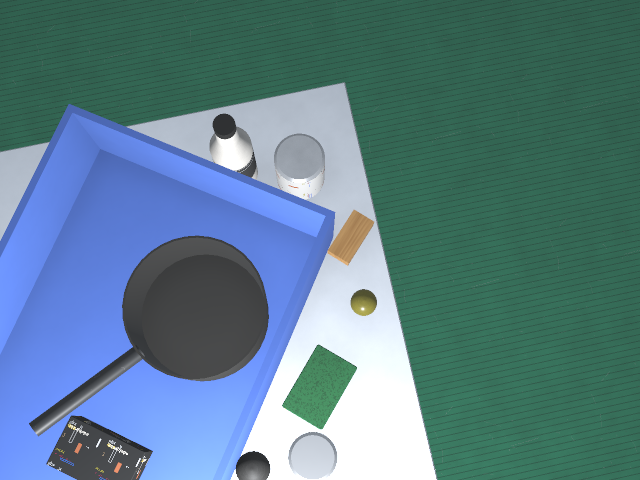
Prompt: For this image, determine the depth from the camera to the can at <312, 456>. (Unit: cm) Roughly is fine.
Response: 122 centimeters

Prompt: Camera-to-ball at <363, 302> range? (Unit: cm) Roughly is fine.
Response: 134 centimeters

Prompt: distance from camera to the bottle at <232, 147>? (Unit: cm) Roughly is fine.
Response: 125 centimeters

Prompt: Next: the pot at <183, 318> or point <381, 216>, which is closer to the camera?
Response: the pot at <183, 318>

